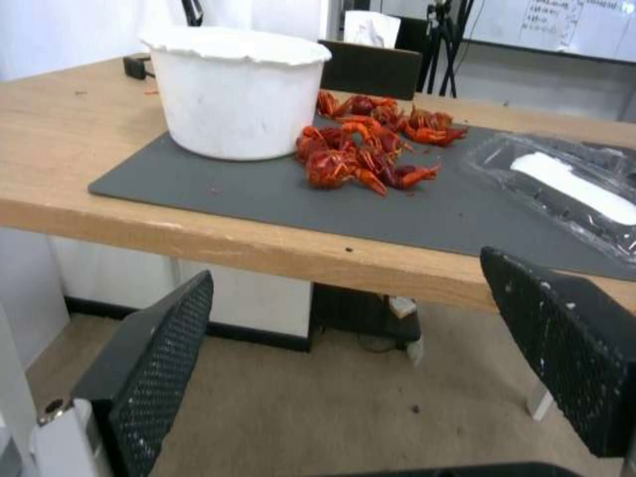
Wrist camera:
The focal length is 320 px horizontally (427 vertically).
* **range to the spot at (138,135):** 0.409 m
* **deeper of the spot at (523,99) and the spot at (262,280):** the spot at (523,99)
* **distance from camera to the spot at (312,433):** 1.001 m
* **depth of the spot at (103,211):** 0.271 m
